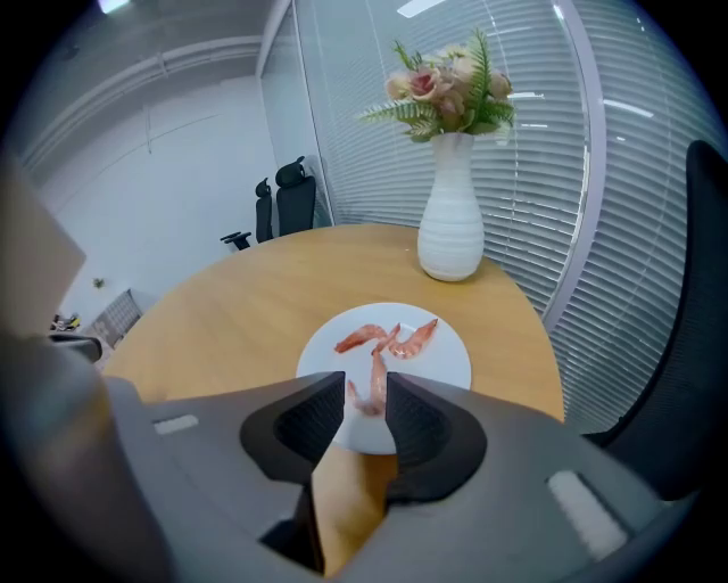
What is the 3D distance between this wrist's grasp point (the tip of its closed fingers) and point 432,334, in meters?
0.092

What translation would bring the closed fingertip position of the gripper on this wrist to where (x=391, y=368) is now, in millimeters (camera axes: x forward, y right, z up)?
(36, 30, -18)

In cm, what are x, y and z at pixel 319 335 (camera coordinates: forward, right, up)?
(17.7, -5.0, -5.1)

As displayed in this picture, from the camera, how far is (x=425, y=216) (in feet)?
0.757

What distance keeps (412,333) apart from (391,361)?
3.6 cm

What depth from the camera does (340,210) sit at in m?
0.928

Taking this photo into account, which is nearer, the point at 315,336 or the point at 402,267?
the point at 315,336

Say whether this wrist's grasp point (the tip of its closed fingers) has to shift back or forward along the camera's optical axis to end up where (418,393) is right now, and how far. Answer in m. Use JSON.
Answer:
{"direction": "back", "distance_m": 0.025}

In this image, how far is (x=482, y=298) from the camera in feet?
0.677

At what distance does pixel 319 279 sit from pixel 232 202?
6.833ft

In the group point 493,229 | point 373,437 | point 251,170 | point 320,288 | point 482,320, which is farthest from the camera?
point 251,170

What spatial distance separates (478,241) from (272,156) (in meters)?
2.202

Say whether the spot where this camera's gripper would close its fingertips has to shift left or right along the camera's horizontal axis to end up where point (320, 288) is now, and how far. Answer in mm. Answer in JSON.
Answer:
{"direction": "left", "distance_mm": 70}

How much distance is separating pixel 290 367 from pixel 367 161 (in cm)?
73.9

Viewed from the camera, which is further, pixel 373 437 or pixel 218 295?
pixel 218 295

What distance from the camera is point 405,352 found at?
0.152 metres

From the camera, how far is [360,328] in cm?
18.1

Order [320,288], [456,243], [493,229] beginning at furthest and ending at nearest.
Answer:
[493,229] → [320,288] → [456,243]

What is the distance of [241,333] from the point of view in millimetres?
211

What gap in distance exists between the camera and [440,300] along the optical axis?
0.217 meters

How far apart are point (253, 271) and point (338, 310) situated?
332 mm

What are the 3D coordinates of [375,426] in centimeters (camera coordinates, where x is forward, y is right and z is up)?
(10.0, 0.7, -9.6)

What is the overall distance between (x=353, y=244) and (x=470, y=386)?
1.383 feet

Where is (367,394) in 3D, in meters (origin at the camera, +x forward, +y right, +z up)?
(0.124, 0.002, -0.085)

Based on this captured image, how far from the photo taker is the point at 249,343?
19.2 centimetres

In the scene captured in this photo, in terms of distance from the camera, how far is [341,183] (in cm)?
80.4

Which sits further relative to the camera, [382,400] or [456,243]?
[456,243]
